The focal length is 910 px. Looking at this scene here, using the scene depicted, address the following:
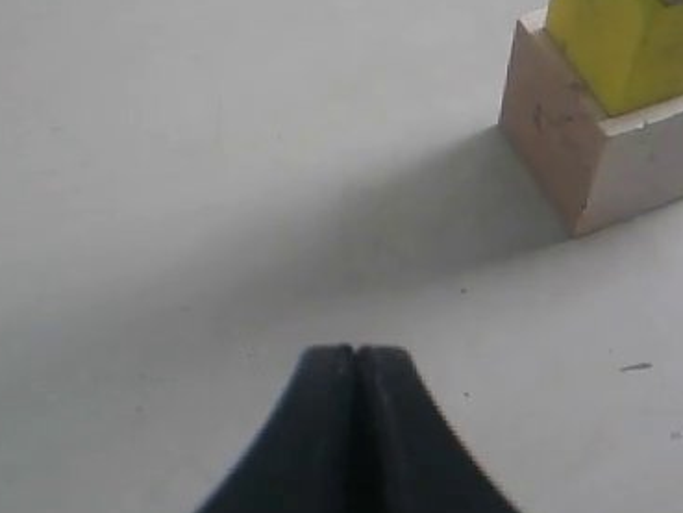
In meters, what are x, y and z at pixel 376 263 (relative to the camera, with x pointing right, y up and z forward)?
(0.017, -0.003, 0.442)

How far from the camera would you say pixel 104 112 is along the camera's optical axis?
49.8 centimetres

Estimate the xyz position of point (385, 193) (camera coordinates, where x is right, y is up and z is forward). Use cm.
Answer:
(2.3, 3.2, 46.3)

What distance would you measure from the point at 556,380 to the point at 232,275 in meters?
0.158

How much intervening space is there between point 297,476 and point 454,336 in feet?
1.115

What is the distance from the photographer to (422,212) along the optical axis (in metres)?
0.456

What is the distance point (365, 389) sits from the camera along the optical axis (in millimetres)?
104

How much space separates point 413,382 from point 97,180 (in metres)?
0.396

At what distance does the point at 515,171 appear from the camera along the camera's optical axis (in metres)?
0.468

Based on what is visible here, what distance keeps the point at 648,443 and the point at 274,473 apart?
34.0 cm

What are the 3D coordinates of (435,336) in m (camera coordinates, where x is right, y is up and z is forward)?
(0.043, -0.036, 0.421)

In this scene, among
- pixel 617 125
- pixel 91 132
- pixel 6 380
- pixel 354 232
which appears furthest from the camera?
pixel 91 132

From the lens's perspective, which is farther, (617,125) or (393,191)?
(393,191)

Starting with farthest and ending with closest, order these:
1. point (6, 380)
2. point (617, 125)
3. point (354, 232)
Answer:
point (354, 232), point (6, 380), point (617, 125)

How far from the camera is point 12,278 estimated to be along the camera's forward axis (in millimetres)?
445

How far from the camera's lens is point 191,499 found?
38.9cm

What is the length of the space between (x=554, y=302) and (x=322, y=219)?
0.119 m

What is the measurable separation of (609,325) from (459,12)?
0.696 feet

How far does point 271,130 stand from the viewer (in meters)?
0.487

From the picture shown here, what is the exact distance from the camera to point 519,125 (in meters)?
0.459

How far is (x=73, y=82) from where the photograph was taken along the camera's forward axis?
0.510 meters

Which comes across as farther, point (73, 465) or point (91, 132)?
point (91, 132)

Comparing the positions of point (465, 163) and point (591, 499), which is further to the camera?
point (465, 163)
